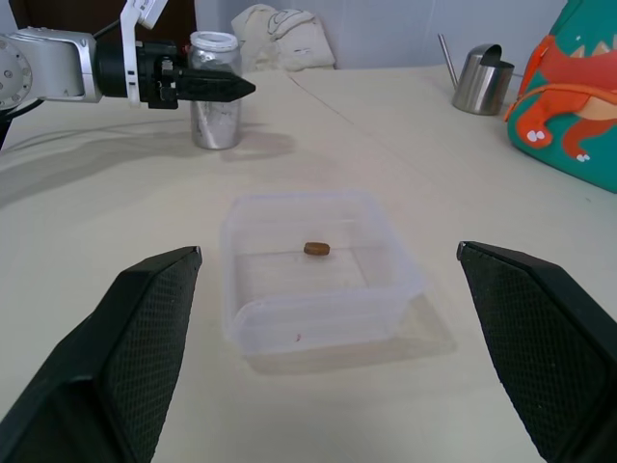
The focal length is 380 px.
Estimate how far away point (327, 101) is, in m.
0.65
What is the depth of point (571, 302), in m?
0.07
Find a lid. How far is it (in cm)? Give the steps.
Position in the image: (206, 40)
Endpoints: (191, 40), (237, 43)
Size in pixels = √((237 − 191)² + (43 − 40)²) = 46 px
True size ≈ 4.7 cm
Depth = focal length × true size / size in pixels = 380 × 4.7 / 46 = 38.8 cm
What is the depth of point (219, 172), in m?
0.41
